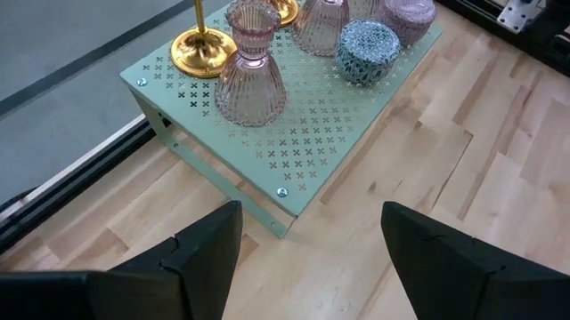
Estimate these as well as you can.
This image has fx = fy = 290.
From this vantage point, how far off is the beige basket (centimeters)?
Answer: I can't answer that: there isn't a beige basket in the photo.
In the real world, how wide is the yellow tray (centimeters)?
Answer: The camera can't see the yellow tray from here.
Locate a blue patterned jar with one point.
Answer: (367, 52)
